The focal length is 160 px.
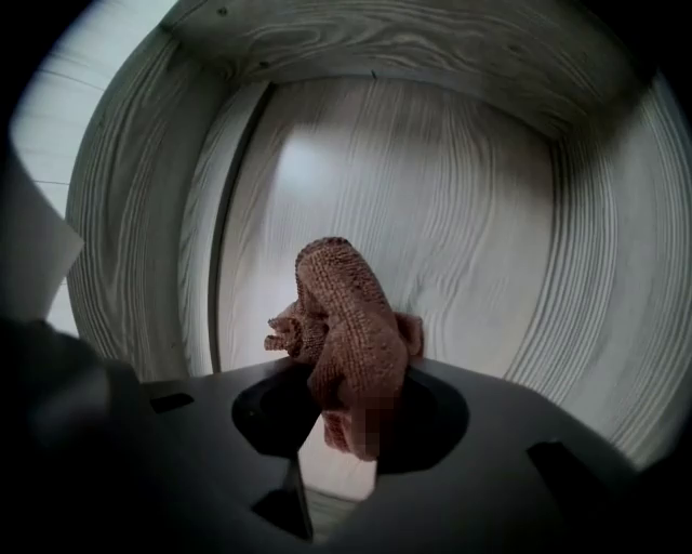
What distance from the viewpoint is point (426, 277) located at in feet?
0.329

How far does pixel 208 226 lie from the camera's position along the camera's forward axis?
123mm

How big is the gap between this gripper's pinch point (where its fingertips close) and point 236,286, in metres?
0.108

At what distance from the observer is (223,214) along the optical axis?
125 mm

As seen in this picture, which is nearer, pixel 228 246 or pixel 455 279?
pixel 455 279

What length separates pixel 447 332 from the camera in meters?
0.100

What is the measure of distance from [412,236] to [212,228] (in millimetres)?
169

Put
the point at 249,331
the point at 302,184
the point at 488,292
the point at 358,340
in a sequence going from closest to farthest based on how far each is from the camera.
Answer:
the point at 358,340
the point at 488,292
the point at 302,184
the point at 249,331

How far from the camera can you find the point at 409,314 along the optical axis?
105mm

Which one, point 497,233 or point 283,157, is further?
point 283,157

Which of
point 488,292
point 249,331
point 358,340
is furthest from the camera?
point 249,331

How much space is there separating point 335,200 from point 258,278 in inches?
3.47

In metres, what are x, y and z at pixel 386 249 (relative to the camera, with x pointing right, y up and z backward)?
(0.025, 0.015, -0.104)

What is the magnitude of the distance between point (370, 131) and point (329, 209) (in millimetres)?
68

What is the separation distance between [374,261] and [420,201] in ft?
0.163

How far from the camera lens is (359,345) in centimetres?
7.0

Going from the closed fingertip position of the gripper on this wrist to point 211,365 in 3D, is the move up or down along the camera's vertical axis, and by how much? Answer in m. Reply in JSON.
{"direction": "down", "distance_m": 0.057}

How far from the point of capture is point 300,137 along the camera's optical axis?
0.109 m

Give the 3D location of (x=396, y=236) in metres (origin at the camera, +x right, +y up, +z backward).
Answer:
(0.031, 0.024, -0.102)

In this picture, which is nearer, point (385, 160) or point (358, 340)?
point (358, 340)

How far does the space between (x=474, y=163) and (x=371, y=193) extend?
0.258ft

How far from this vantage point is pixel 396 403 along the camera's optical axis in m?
0.069

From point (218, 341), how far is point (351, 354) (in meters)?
0.169

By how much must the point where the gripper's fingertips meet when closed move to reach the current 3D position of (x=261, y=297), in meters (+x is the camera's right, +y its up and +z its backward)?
(-0.067, 0.033, -0.021)

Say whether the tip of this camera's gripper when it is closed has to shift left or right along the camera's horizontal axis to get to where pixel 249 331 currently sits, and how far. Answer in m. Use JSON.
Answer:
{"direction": "left", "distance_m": 0.086}

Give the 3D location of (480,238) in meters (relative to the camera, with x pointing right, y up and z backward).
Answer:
(0.088, 0.023, -0.090)

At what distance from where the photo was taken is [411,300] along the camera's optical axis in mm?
104
